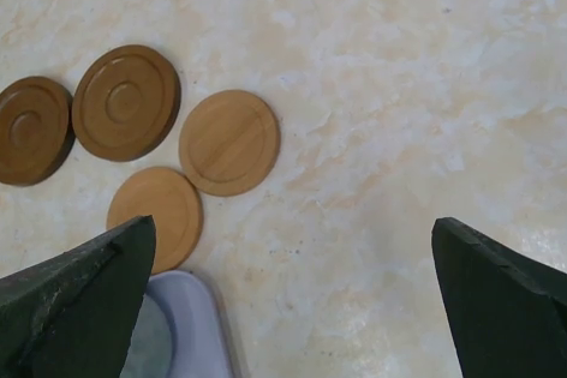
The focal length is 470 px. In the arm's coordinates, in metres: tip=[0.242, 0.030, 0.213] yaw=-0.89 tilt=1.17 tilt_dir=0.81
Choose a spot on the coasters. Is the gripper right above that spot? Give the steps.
Coasters: at (230, 141)
Going straight down, the gripper lands at: (382, 263)
Offset right in the image ≈ -0.119 m
Offset up in the image ≈ 0.101 m
Image right, in the arm's axes = (cos(yaw), sin(yaw)) = (cos(-0.89), sin(-0.89)) = (0.629, -0.777)
Image up, in the arm's axes = (-sin(yaw), cos(yaw)) = (0.777, 0.629)
Move = offset right * image right + offset up * image up = -0.119 * (0.629, -0.777) + 0.101 * (0.777, 0.629) = (0.004, 0.156) m
Goal = tip + move = (0.242, 0.030) + (0.004, 0.156) = (0.246, 0.186) m
Length of the move = sqrt(0.004^2 + 0.156^2) = 0.156 m
Lined up (within 0.02 m)? 0.156 >= 0.02, so no
